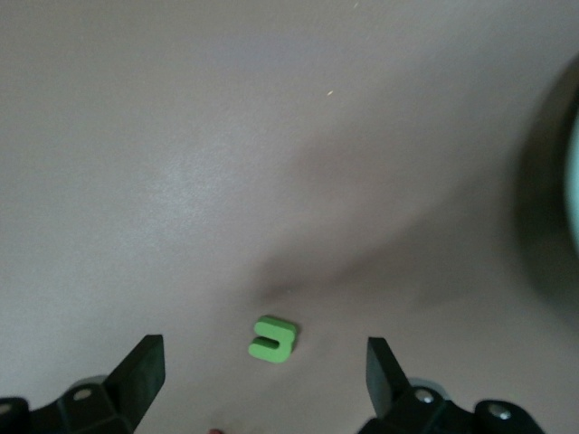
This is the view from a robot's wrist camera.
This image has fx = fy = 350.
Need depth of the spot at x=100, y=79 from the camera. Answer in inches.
7.7
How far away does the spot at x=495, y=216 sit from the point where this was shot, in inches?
7.2
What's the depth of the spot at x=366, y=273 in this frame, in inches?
7.8
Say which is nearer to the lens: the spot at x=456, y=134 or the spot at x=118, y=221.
spot at x=456, y=134
